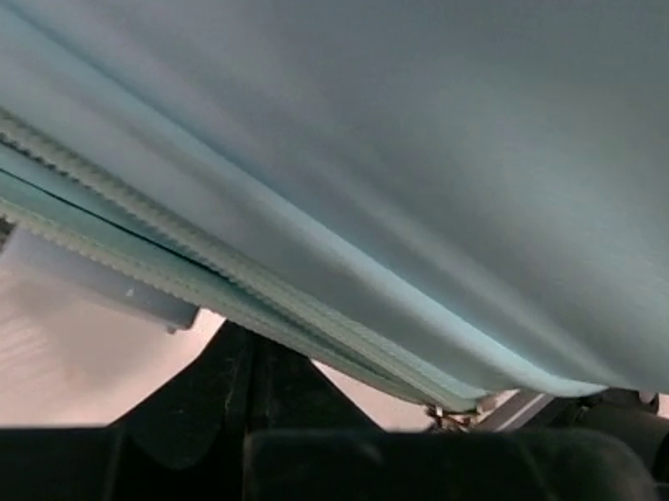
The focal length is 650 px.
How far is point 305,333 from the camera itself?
0.12m

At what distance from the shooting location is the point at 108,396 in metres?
0.23

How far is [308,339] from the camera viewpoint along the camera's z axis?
12.1 cm

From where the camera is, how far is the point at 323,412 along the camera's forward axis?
0.09 meters

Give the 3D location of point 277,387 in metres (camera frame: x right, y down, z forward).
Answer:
(-0.009, 0.021, 0.097)

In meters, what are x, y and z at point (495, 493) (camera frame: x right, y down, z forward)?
(0.008, 0.012, 0.033)

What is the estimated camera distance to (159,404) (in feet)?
0.29

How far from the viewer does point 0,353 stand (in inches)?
8.22

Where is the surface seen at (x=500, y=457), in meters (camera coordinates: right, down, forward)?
(0.009, 0.011, 0.034)

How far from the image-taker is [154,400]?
0.09 meters

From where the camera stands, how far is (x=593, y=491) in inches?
1.30

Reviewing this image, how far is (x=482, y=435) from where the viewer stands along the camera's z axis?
3.5cm
